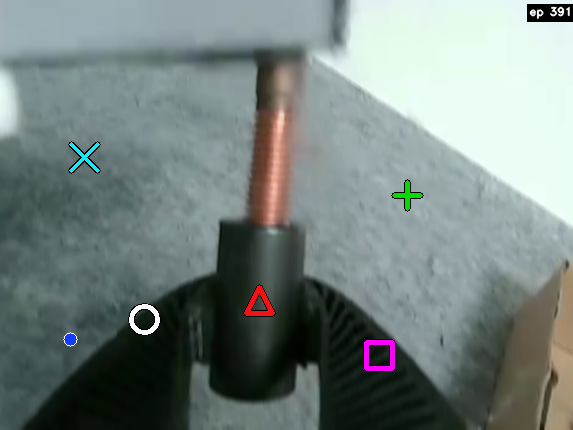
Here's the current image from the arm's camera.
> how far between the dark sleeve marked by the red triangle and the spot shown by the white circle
around 23 mm
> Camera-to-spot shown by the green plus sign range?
around 394 mm
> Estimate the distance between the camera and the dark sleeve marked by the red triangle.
around 113 mm
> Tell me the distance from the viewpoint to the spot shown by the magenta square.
around 100 mm
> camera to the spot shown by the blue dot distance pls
around 225 mm
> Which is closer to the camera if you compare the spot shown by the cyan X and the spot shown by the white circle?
the spot shown by the white circle
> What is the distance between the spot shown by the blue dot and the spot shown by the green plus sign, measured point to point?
around 251 mm
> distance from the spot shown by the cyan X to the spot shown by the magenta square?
around 248 mm
